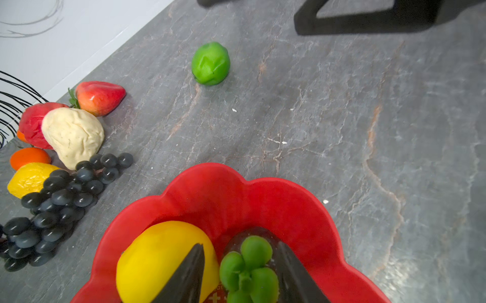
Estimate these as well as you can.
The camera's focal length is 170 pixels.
For the green lime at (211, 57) and the yellow lemon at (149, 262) to be equally far from the camera by moving only the green lime, should the green lime go toward the camera or away from the camera?
toward the camera
In the OpenGL convention, where the camera looks down the negative z axis, which object has a z value nearer to zero, the green lime or the yellow lemon?
the yellow lemon
